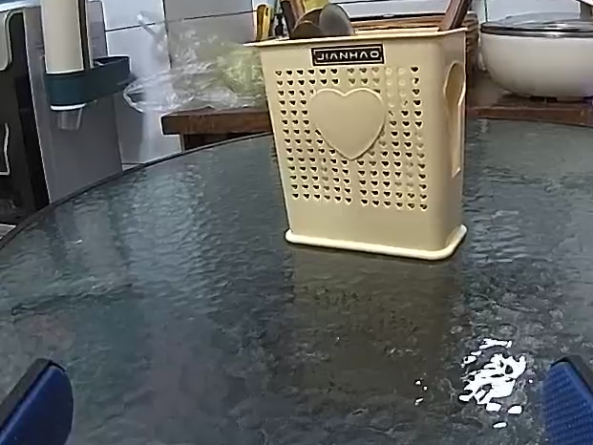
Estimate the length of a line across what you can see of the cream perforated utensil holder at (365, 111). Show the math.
True span ~ 15.6 cm
Opposite edges: (360, 35), (370, 251)
Apparent span = sqrt((370 - 360)**2 + (251 - 35)**2) = 216 px
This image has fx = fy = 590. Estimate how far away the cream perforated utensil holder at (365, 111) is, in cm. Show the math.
Distance from the camera = focal length * true span / apparent span = 590 * 15.6 / 216 = 42.6 cm
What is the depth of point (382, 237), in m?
0.421
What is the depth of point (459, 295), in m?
0.357
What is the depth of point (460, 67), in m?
0.395
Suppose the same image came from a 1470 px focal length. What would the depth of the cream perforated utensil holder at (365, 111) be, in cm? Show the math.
Distance from the camera = focal length * true span / apparent span = 1470 * 15.6 / 216 = 106.2 cm
